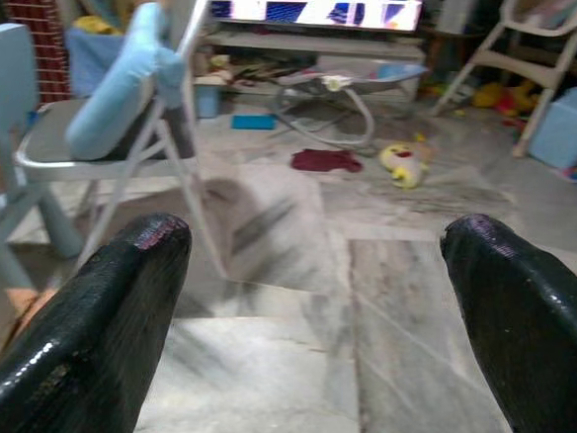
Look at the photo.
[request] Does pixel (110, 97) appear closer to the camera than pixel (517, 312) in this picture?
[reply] no
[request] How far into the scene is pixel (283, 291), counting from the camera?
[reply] 112.6 cm
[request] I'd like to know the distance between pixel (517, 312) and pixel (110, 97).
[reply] 79.5 cm
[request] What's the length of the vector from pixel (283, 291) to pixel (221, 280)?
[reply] 17.8 cm
